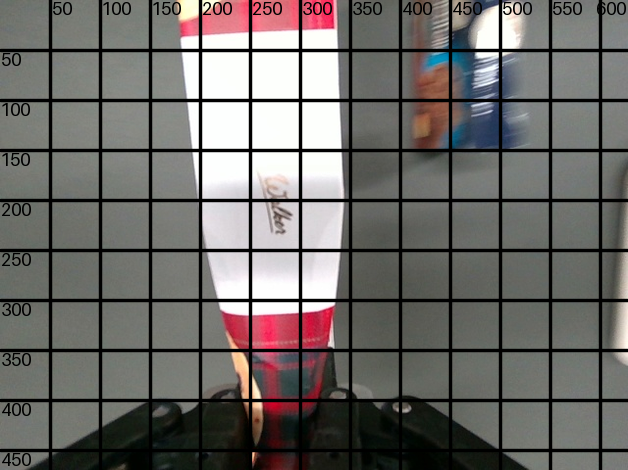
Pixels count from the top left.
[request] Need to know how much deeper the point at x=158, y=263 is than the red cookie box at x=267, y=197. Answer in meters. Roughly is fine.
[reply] Around 0.28 m, I think.
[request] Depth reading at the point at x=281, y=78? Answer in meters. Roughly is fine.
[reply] Maybe 0.09 m.
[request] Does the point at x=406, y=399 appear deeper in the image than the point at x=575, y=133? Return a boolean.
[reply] False
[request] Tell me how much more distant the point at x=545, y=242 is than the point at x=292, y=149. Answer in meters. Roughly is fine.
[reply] The point at x=545, y=242 sits 0.31 m further back.
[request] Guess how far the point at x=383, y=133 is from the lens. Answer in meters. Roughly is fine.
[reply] Maybe 0.36 m.
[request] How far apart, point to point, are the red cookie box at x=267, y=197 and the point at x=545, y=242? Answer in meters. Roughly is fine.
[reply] Somewhere around 0.40 m.
